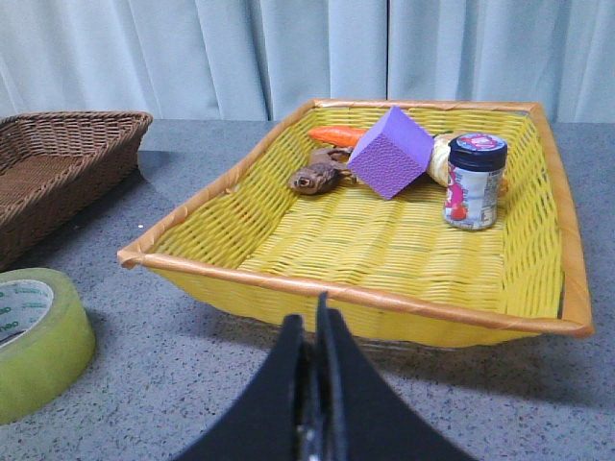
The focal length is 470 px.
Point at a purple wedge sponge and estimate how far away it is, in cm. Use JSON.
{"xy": [391, 154], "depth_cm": 46.6}
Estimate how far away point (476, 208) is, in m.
0.43
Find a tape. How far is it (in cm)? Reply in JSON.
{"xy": [48, 341], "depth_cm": 31.6}
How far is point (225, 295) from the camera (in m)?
0.32
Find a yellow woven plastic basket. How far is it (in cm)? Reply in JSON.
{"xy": [253, 247], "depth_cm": 43.8}
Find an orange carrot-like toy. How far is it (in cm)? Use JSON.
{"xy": [342, 136], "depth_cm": 56.0}
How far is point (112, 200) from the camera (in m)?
0.58
